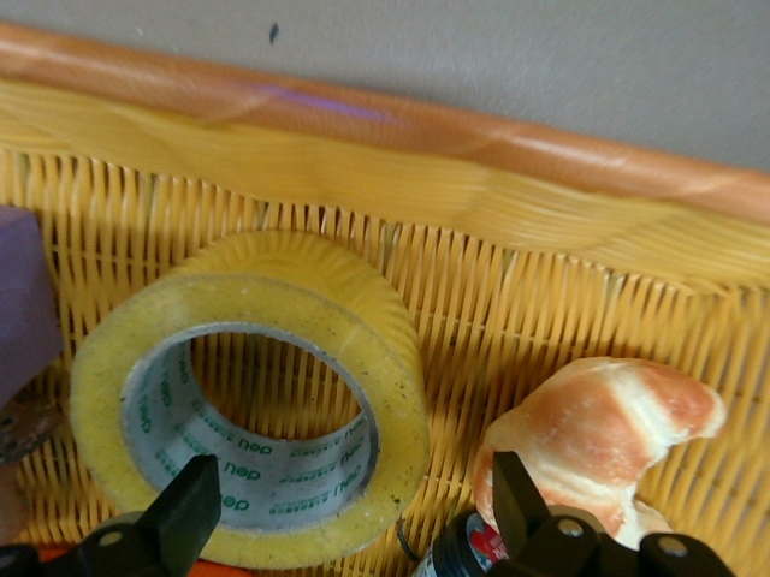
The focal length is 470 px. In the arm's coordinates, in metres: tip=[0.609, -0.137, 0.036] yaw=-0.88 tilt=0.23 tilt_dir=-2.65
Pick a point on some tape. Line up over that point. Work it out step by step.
Tape: pixel (306, 501)
Where the gripper would land: (357, 459)
Error right in the image: about -0.020 m
Error up in the image: about -0.020 m
Image right, in the arm's axes = (cos(yaw), sin(yaw)) = (cos(-0.88), sin(-0.88)) = (0.637, -0.771)
Image up, in the arm's axes = (-sin(yaw), cos(yaw)) = (0.771, 0.637)
Move = error right * image right + error up * image up = -0.020 * (0.637, -0.771) + (-0.020) * (0.771, 0.637) = (-0.028, 0.003) m
Goal = tip + move = (0.609, -0.137) + (-0.028, 0.003) = (0.581, -0.134) m
Length of the move = sqrt((-0.028)^2 + 0.003^2) = 0.028 m
Already lined up (within 0.02 m)? 0.028 >= 0.02, so no
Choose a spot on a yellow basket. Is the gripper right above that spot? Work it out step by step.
Yellow basket: pixel (535, 247)
Where the gripper would land: (357, 459)
Error right in the image: about 0.062 m
Error up in the image: about 0.071 m
Image right, in the arm's axes = (cos(yaw), sin(yaw)) = (cos(-0.88), sin(-0.88)) = (0.637, -0.771)
Image up, in the arm's axes = (-sin(yaw), cos(yaw)) = (0.771, 0.637)
Move = error right * image right + error up * image up = 0.062 * (0.637, -0.771) + 0.071 * (0.771, 0.637) = (0.094, -0.003) m
Goal = tip + move = (0.609, -0.137) + (0.094, -0.003) = (0.703, -0.140) m
Length of the move = sqrt(0.094^2 + (-0.003)^2) = 0.094 m
Lined up (within 0.02 m)? 0.094 >= 0.02, so no
